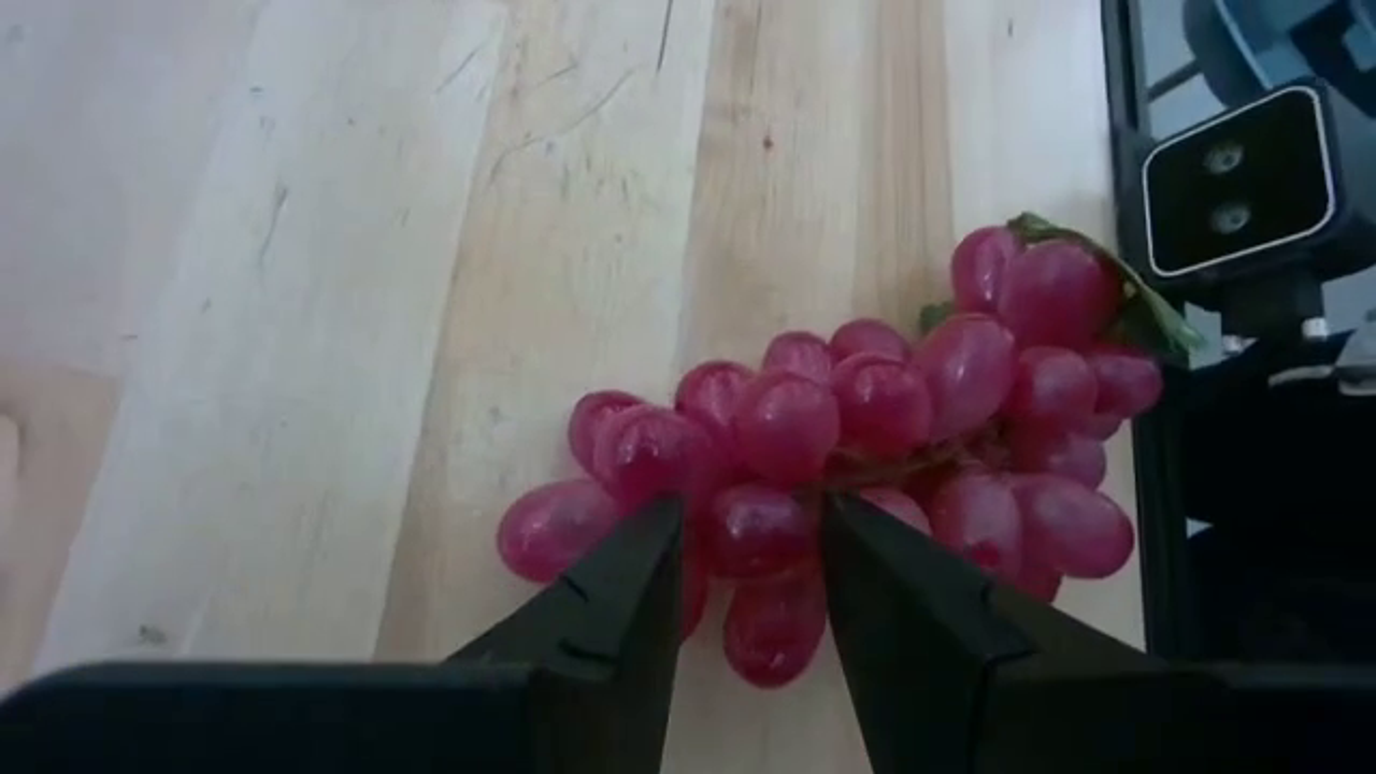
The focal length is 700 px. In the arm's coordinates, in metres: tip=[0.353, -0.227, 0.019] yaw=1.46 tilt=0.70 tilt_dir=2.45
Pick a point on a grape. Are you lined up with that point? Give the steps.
Grape: pixel (757, 532)
Where the gripper would land, going straight down: (758, 514)
Gap right in the picture ≈ -0.003 m
Gap up in the picture ≈ -0.003 m
Picture right, in the arm's axes = (cos(yaw), sin(yaw)) = (cos(1.46), sin(1.46)) = (0.111, 0.994)
Picture up, in the arm's axes = (-sin(yaw), cos(yaw)) = (-0.994, 0.111)
Move = gap right × picture right + gap up × picture up = -0.003 × (0.111, 0.994) + (-0.003) × (-0.994, 0.111) = (0.003, -0.003) m
Target = tip + move = (0.353, -0.227) + (0.003, -0.003) = (0.356, -0.230) m
Length of the move = √(0.003² + (-0.003)²) = 0.004 m
Lined up (within 0.02 m)? 0.004 < 0.02, so yes
